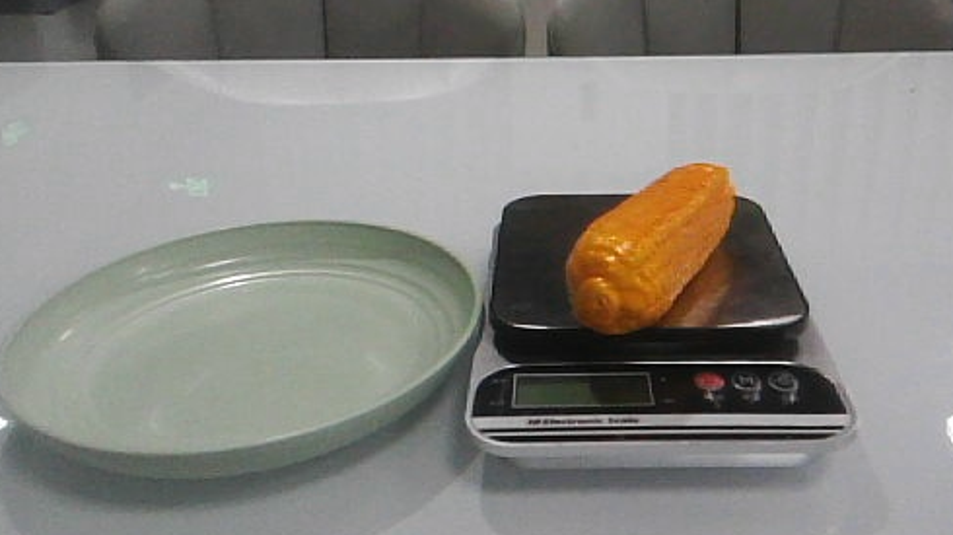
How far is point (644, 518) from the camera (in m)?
0.350
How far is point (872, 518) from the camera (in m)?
0.346
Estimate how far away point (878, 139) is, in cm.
73.3
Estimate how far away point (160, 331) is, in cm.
45.9
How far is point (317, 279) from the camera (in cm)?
50.0
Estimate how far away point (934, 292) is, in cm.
50.6
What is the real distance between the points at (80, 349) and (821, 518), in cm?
32.7
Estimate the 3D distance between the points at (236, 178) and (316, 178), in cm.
5.5
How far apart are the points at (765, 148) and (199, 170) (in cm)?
41.5
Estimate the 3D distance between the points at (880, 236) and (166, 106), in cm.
61.0
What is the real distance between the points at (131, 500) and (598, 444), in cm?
17.6
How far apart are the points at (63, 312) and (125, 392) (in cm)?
5.5
